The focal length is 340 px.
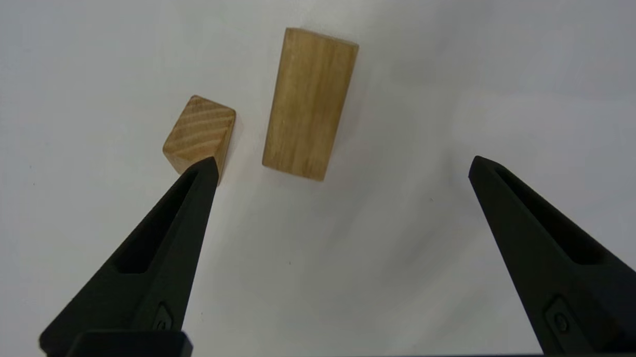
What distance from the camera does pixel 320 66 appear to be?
134 millimetres

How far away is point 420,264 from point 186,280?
0.148 metres

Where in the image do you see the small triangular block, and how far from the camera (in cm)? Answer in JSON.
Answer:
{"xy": [199, 133], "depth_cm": 17.1}

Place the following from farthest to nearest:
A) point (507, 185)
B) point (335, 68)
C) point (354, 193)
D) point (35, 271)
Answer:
point (35, 271) > point (354, 193) > point (335, 68) > point (507, 185)

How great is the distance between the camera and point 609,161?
0.161 metres

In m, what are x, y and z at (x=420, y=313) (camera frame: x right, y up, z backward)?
(0.066, -0.087, -0.214)

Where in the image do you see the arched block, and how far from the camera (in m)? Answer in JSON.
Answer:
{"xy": [309, 104], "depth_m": 0.141}

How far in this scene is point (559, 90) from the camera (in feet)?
0.501

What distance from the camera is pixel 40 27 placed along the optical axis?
17.7 centimetres

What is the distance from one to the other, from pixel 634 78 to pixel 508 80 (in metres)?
0.053

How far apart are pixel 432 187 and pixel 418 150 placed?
23 mm

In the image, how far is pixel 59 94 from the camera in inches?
7.47

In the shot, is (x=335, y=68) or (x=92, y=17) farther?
(x=92, y=17)

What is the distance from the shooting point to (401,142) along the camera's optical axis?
17.3cm

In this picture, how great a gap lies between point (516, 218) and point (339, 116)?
77 millimetres

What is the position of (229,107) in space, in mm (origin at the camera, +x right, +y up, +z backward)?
(-46, 38, -179)

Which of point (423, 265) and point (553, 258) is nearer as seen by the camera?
point (553, 258)

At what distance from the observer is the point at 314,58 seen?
133 millimetres

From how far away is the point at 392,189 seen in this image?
183 millimetres
